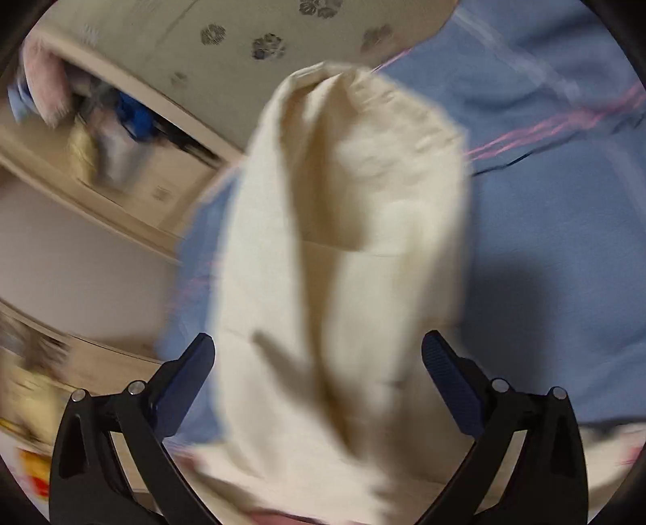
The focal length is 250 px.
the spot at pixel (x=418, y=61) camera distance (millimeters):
256
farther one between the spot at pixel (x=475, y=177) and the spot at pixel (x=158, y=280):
spot at pixel (x=158, y=280)
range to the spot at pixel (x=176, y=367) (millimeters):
71
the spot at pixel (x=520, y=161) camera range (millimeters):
148
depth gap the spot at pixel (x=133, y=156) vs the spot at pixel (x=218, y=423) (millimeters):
379
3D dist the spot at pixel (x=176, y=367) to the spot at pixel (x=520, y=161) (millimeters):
267
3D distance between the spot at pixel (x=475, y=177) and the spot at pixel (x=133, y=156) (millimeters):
951
